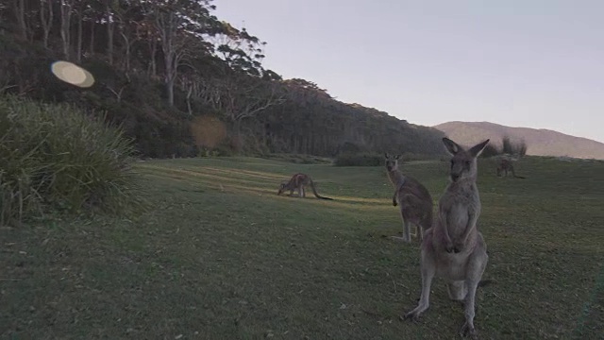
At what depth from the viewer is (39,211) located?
5246 millimetres

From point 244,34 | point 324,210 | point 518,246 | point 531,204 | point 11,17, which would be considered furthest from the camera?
point 244,34

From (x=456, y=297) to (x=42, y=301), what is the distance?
148 inches

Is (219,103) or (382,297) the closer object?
(382,297)

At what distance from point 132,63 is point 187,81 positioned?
5.92 m

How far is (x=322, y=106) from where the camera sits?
2950 inches

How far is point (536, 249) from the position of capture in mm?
7164

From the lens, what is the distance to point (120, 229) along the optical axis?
220 inches

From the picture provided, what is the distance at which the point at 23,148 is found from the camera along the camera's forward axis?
5.79 m

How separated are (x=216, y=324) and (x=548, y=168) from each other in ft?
74.4

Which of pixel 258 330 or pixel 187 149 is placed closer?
pixel 258 330

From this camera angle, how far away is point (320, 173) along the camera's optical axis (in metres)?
26.4

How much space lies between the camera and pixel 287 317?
13.0ft

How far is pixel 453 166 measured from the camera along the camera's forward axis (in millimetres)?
4602

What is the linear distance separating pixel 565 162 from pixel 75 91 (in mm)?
29338

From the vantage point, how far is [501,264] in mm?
6234

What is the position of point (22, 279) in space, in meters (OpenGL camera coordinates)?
(-2.30, -0.90, -3.80)

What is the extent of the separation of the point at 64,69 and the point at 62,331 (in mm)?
33497

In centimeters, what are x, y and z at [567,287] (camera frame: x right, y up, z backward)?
(312, -138, -541)

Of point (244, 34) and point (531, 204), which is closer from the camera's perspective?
point (531, 204)

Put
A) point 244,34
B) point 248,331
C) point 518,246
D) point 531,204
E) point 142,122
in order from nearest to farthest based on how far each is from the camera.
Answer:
point 248,331 < point 518,246 < point 531,204 < point 142,122 < point 244,34

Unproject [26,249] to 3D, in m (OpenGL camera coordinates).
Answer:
(-2.59, -0.75, -4.35)

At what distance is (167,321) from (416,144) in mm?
74749
